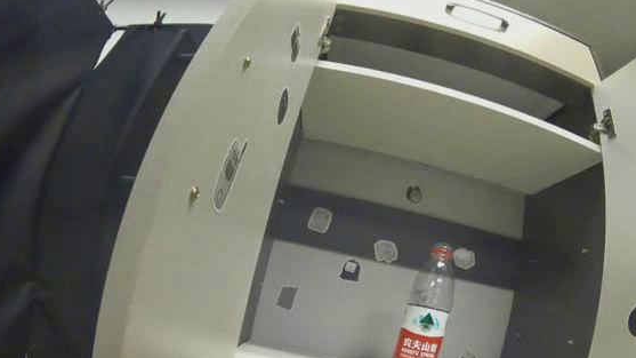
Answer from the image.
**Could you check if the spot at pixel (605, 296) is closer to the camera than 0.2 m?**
no

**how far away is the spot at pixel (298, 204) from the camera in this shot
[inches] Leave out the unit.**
26.1

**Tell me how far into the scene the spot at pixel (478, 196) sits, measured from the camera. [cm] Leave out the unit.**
69.4

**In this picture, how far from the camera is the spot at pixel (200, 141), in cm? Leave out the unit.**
17.0

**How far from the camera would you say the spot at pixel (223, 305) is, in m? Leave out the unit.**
0.256

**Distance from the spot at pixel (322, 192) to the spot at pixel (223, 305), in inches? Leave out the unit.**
17.0

